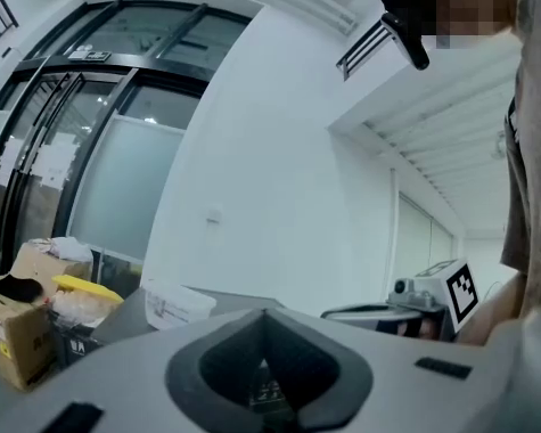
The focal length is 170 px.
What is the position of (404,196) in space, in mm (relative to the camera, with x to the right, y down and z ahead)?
(2065, -326, 2290)

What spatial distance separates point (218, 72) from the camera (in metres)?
1.268

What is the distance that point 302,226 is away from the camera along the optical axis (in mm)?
1347

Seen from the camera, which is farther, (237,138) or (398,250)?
(398,250)

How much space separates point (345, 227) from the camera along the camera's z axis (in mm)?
1523

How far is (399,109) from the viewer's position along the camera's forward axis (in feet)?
4.525

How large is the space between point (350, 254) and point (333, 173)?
76.9cm

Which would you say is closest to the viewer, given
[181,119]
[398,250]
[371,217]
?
[181,119]

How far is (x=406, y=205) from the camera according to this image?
229.7 centimetres

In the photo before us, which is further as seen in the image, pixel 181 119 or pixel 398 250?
pixel 398 250

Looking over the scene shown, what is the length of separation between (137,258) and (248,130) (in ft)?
4.553

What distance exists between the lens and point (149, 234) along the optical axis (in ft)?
4.015

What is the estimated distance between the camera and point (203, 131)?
115.3cm

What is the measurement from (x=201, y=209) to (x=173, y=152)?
0.732 meters

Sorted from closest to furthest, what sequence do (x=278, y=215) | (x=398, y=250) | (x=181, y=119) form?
1. (x=278, y=215)
2. (x=181, y=119)
3. (x=398, y=250)

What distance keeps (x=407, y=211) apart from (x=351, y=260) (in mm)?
1639

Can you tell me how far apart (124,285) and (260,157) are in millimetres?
1601

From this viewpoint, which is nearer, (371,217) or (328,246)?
(328,246)

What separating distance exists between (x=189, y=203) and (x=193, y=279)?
1.659 feet

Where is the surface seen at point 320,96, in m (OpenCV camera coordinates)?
(0.554, -1.311, 1.647)

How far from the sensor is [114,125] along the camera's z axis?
1.202 meters

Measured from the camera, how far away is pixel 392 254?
1.767 m

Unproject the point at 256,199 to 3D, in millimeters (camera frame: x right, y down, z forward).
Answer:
(-98, -120, 1236)
